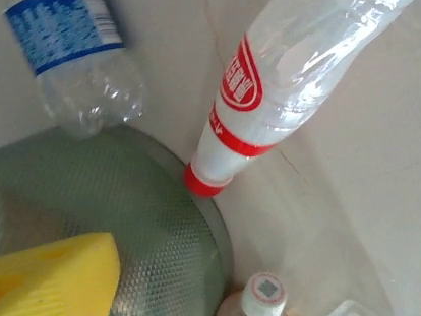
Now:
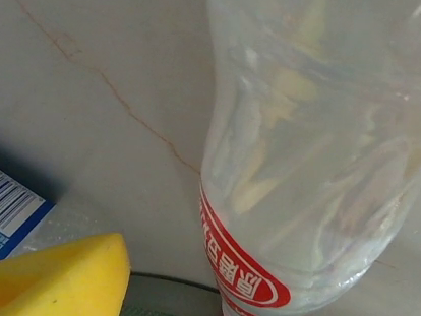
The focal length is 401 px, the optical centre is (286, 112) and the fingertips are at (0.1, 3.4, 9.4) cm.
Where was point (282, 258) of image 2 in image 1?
[269, 73]
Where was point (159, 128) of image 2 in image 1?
[218, 20]
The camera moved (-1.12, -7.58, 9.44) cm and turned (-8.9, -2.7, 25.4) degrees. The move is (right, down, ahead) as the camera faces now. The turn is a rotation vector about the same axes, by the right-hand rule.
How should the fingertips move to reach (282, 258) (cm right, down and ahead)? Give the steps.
Same point in image 1: (269, 73)
Lens distortion: small
With the camera's turn undone = (269, 73) rotated by (8.9, 2.7, -25.4) degrees = (258, 18)
Parallax in y = 18 - 258 = -240 px
Pixels from centre = 18 - 112 = -94 px
Depth = (focal length · move down - pixels from centre · move ahead) / parallax = (401 · (-7.58) - (-94) · 9.44) / (-240) = (-3039.58 - (-887.36)) / (-240) = -2152.22 / (-240) = 9.0 cm
Right of the camera = (x - centre x) · depth / focal length = (282 - 286) · 9.0 / 401 = -0.1 cm
Down from the camera = (y - centre y) · depth / focal length = (258 - 112) · 9.0 / 401 = 3.3 cm
Offset = (right, down, depth) - fingertips = (-0.1, 3.3, 9.0) - (0.1, 3.4, 9.4) = (-0.2, -0.1, -0.4) cm
Between the fingers? yes
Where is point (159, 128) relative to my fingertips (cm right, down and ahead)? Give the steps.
Same point in image 1: (218, 20)
Lens distortion: small
With the camera's turn undone = (218, 20) rotated by (8.9, 2.7, -25.4) degrees = (187, -9)
Parallax in y = -9 - 128 = -137 px
Pixels from centre = -9 - 112 = -121 px
Depth = (focal length · move down - pixels from centre · move ahead) / parallax = (401 · (-7.58) - (-121) · 9.44) / (-137) = (-3039.58 - (-1142.24)) / (-137) = -1897.34 / (-137) = 13.8 cm
Right of the camera = (x - centre x) · depth / focal length = (159 - 286) · 13.8 / 401 = -4.4 cm
Down from the camera = (y - centre y) · depth / focal length = (128 - 112) · 13.8 / 401 = 0.6 cm
Offset = (right, down, depth) - fingertips = (-4.4, 0.6, 13.8) - (0.1, 3.4, 9.4) = (-4.5, -2.8, 4.4) cm
Between the fingers? no
